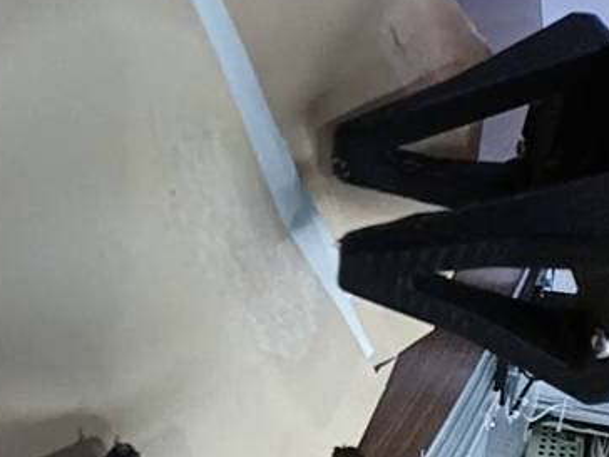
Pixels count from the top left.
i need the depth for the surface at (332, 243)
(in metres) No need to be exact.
0.17
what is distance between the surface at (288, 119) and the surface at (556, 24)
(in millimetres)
76
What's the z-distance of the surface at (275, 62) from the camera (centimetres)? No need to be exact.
13
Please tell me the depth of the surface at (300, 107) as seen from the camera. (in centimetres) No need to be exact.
14
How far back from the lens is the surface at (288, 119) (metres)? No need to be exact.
0.14
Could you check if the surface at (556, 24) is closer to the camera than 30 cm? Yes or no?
yes
